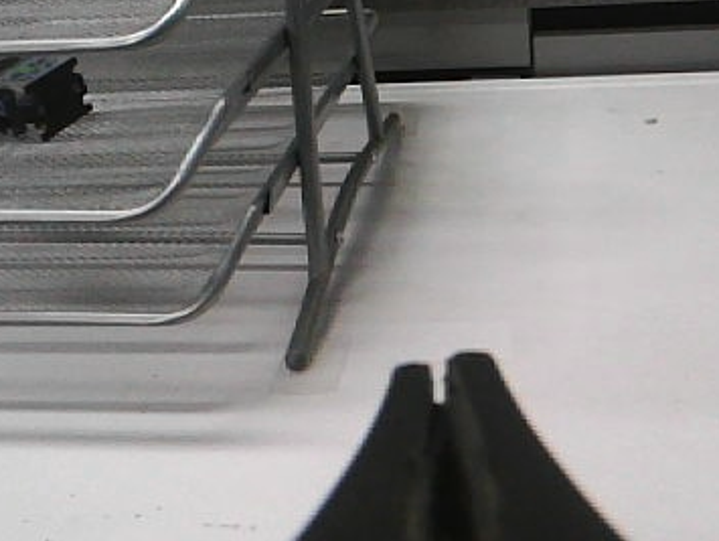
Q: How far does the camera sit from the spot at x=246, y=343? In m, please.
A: 0.479
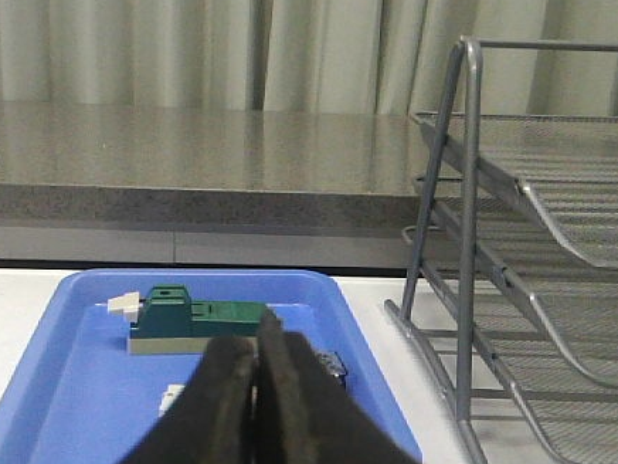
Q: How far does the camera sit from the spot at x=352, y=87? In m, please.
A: 1.195
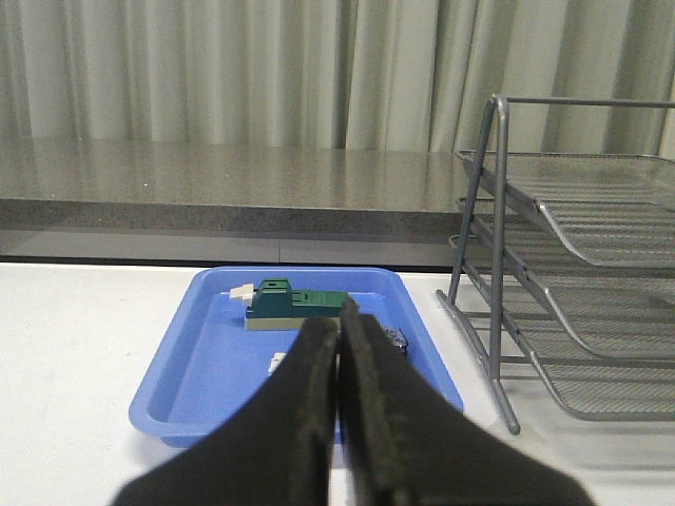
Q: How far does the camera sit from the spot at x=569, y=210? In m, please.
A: 0.549
